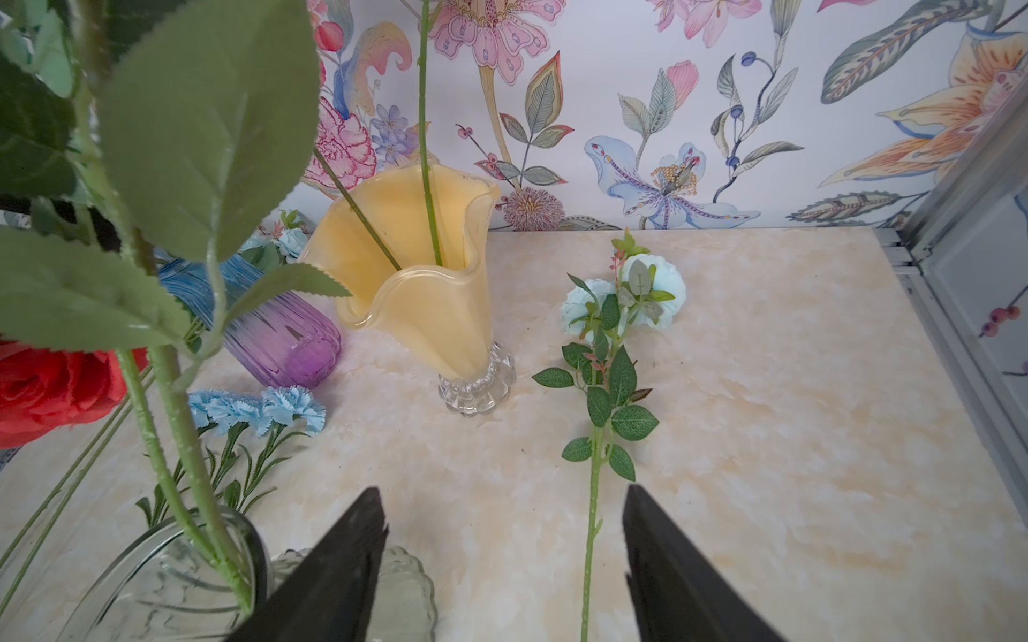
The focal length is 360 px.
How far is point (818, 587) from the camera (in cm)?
26.9
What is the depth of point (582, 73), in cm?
38.0
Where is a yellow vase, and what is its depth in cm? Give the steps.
Location: (426, 302)
Edges: (392, 335), (494, 204)
Apparent span = √((494 - 392)² + (335 - 204)²) = 166 px
Real span ≈ 10.8 cm
Depth = focal length × real span / apparent span = 360 × 10.8 / 166 = 23.4 cm
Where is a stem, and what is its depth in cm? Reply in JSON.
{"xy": [430, 208], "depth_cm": 29.7}
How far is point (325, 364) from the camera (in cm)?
46.9
